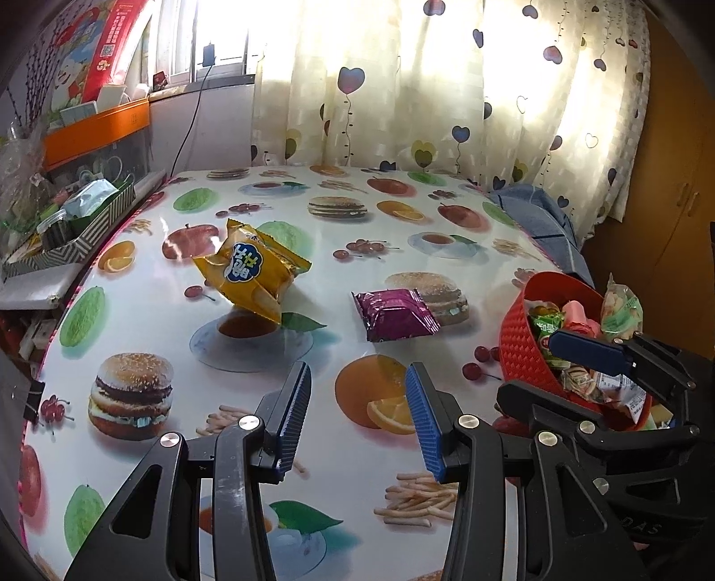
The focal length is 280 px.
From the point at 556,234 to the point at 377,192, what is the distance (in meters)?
0.486

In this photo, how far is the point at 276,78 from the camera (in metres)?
0.431

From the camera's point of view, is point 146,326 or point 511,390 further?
point 146,326

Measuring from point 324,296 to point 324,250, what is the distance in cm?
7.7

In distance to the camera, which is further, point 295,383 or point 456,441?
point 295,383

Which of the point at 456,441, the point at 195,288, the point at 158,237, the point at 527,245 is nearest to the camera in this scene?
the point at 456,441

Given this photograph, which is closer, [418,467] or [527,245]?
[418,467]

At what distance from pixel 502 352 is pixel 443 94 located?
1.963 feet

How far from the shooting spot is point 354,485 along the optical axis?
0.497 ft

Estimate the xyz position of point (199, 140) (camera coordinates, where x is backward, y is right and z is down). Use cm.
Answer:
(-52.1, -39.2, -40.1)

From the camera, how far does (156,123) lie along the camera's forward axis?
44.5 centimetres

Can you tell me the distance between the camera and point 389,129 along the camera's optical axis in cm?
52.8

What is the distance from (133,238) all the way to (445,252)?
45.2 cm

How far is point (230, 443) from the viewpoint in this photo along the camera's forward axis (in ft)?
0.215

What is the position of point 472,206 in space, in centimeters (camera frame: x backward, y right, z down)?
(-48.9, 23.2, -18.6)

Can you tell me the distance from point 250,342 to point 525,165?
2.842 ft

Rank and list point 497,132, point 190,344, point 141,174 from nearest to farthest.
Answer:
point 190,344
point 141,174
point 497,132

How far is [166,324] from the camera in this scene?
216 millimetres

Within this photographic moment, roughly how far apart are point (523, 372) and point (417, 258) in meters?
0.193

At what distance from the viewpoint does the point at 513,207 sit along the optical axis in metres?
0.618

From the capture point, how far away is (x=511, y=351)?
0.711 feet

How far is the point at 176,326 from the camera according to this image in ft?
0.712

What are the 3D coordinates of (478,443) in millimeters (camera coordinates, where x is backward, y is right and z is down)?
(-65, 35, 41)
